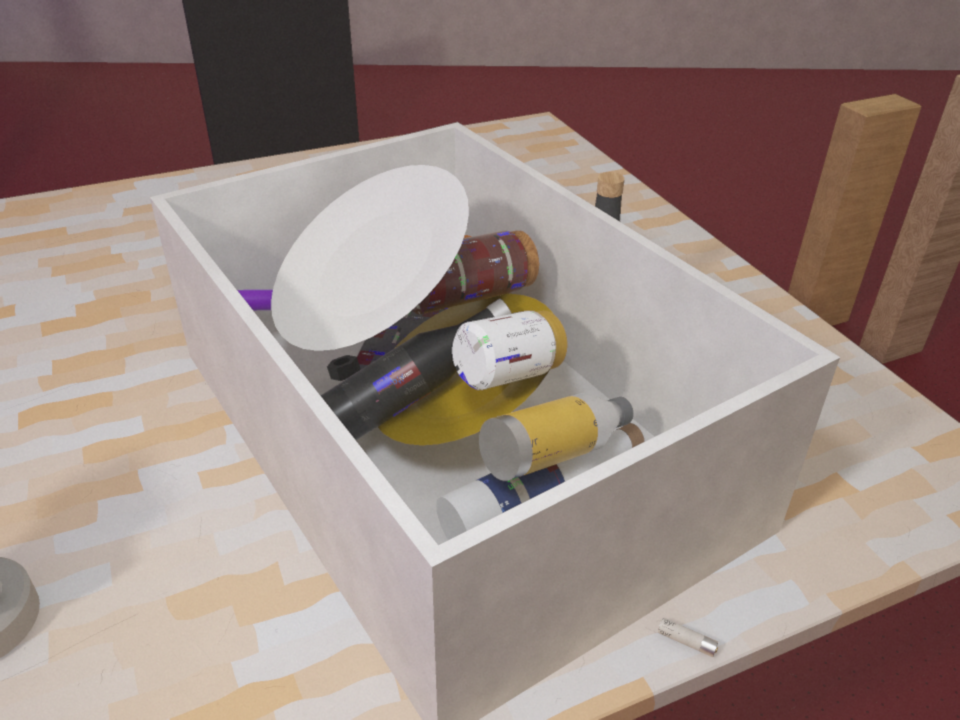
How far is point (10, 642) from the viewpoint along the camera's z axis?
0.715m

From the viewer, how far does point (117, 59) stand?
12.468 feet

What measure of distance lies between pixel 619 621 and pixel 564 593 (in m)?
0.114

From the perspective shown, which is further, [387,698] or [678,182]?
[678,182]

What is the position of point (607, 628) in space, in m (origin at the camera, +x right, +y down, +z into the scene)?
(0.111, 0.233, 0.727)

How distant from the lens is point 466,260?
2.959 feet

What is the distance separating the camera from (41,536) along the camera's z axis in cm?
82.3

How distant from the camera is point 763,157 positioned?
3071 mm

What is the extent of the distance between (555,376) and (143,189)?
82.8 centimetres

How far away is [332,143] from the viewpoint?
2842 millimetres

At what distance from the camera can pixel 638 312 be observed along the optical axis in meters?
0.892

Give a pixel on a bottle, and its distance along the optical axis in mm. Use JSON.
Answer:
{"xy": [399, 377], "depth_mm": 856}

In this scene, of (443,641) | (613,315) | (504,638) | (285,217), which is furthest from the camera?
(285,217)

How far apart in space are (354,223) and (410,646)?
0.506 meters

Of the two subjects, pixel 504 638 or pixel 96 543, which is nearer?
pixel 504 638

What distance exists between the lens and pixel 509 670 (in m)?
0.663

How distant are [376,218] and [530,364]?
0.286 m

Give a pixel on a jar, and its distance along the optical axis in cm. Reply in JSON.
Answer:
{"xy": [484, 270], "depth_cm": 91.2}

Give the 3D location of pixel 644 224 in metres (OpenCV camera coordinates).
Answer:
(0.263, -0.217, 1.341)
